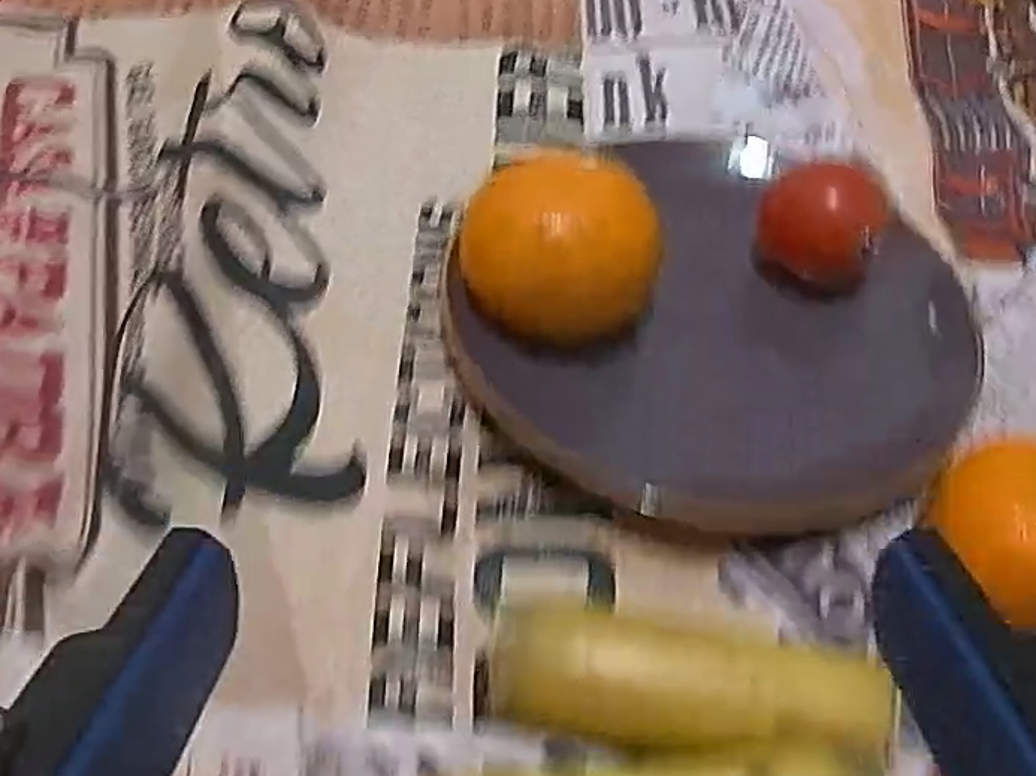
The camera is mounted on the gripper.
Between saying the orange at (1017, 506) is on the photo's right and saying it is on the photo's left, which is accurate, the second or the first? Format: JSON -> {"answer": "the first"}
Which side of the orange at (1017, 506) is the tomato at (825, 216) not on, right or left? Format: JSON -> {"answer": "right"}
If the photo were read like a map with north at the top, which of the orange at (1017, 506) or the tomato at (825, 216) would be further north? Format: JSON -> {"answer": "the tomato"}
